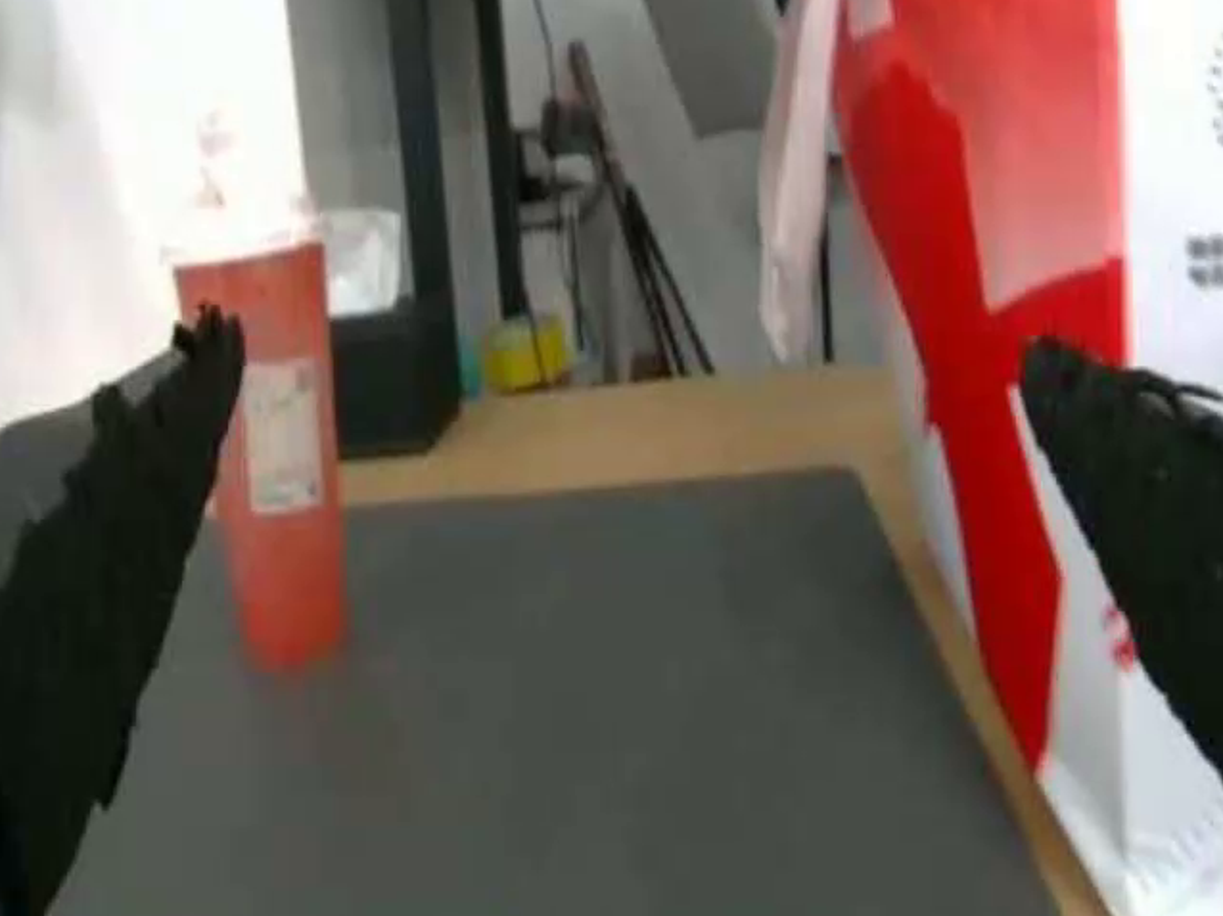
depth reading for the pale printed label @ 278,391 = 48 centimeters
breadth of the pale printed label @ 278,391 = 4 centimeters
